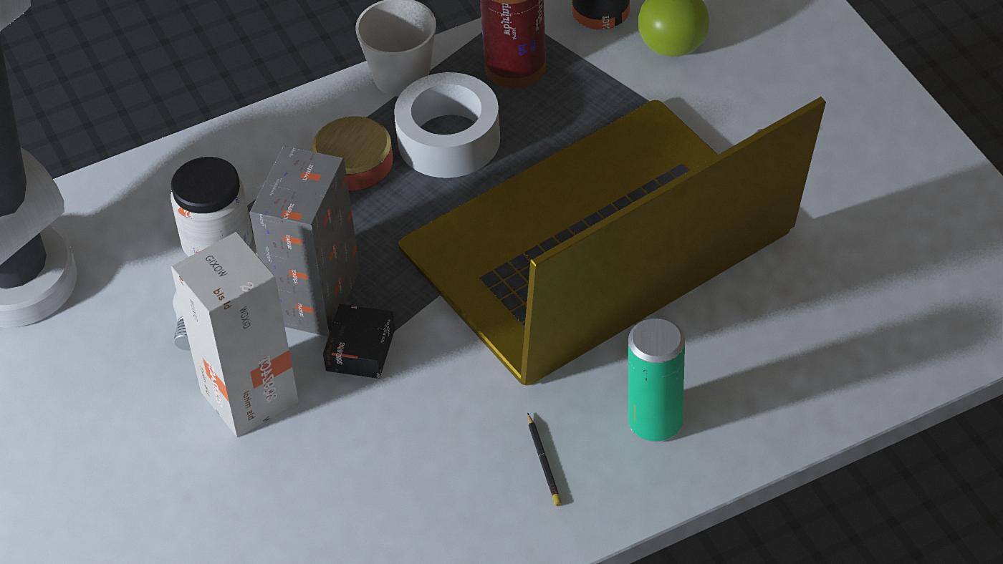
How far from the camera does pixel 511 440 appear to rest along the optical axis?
7.321ft

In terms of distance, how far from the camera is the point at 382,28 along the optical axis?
100.21 inches

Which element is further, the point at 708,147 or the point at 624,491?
the point at 708,147

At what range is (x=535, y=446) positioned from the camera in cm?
222.1

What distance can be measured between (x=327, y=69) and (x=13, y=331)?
1.253 meters

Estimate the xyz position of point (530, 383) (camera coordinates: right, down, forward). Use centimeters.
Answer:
(2.9, 10.1, 226.9)

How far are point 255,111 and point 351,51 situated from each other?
3.349ft

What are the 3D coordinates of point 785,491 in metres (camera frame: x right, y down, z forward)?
(0.275, 0.203, 2.209)

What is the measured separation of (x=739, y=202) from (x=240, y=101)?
4.578 feet

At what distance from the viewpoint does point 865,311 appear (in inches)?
91.15

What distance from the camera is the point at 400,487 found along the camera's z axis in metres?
2.202

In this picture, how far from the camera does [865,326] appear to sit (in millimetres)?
2303

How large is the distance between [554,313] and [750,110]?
17.58 inches

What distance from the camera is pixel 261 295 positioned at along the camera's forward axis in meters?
2.128

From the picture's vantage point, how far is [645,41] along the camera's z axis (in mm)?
2541

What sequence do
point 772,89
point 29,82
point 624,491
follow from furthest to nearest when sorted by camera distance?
point 29,82 > point 772,89 > point 624,491

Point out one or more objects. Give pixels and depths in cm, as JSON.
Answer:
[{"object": "can", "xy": [357, 149], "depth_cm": 244.3}]
